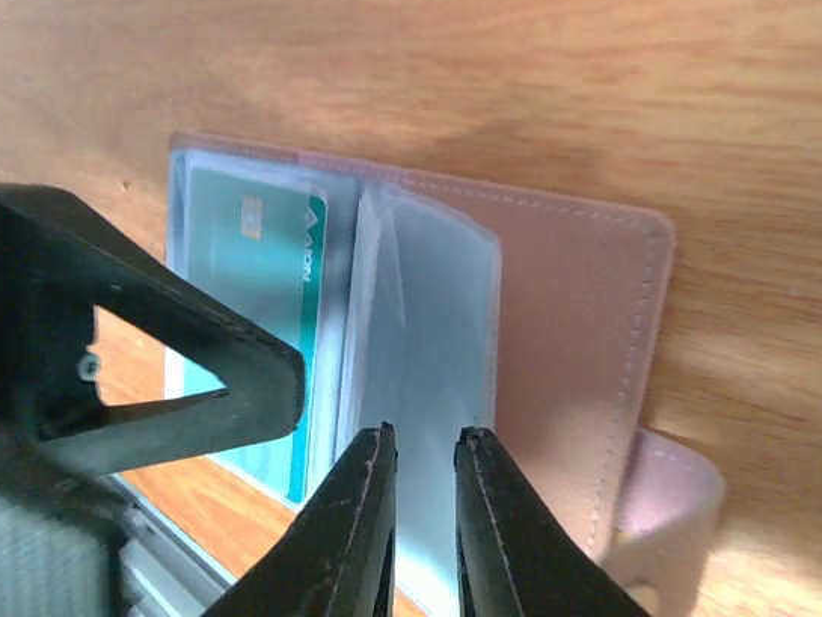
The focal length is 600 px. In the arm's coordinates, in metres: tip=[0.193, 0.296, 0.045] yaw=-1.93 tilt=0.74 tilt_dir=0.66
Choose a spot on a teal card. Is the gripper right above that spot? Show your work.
Teal card: at (255, 233)
Going straight down, the gripper lands at: (424, 460)
Offset right in the image ≈ -0.076 m
Offset up in the image ≈ 0.034 m
Image right, in the arm's axes = (cos(yaw), sin(yaw)) = (cos(-1.93), sin(-1.93)) = (-0.352, -0.936)
Image up, in the arm's axes = (-sin(yaw), cos(yaw)) = (0.936, -0.352)
Move = offset right · image right + offset up · image up = -0.076 · (-0.352, -0.936) + 0.034 · (0.936, -0.352) = (0.059, 0.059) m
Goal = tip + move = (0.193, 0.296) + (0.059, 0.059) = (0.252, 0.355) m
Distance to move = √(0.059² + 0.059²) = 0.083 m
Lined up (within 0.02 m)? 0.083 ≥ 0.02, so no
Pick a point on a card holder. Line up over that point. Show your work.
Card holder: at (487, 303)
Going straight down, the gripper lands at: (424, 460)
Offset right in the image ≈ -0.008 m, ignoring height (the point only appears right of the landing spot because of the viewpoint)
Offset up in the image ≈ 0.021 m
Image right, in the arm's axes = (cos(yaw), sin(yaw)) = (cos(-1.93), sin(-1.93)) = (-0.352, -0.936)
Image up, in the arm's axes = (-sin(yaw), cos(yaw)) = (0.936, -0.352)
Move = offset right · image right + offset up · image up = -0.008 · (-0.352, -0.936) + 0.021 · (0.936, -0.352) = (0.022, 0.000) m
Goal = tip + move = (0.193, 0.296) + (0.022, 0.000) = (0.215, 0.296) m
Distance to move = √(0.022² + 0.000²) = 0.022 m
Already lined up (within 0.02 m)? 0.022 ≥ 0.02, so no
